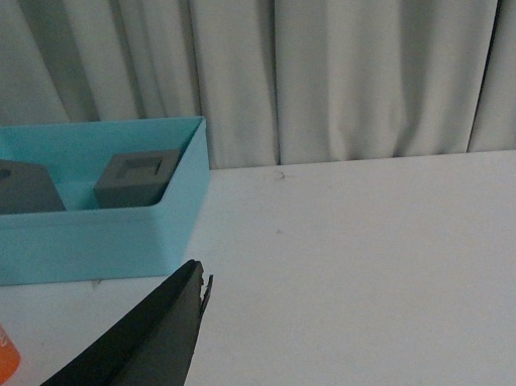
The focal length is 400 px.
How far is the blue box at pixel (x=141, y=253) laterally from where the fingertips are? (in centimetres)
Answer:
left 20.0 centimetres
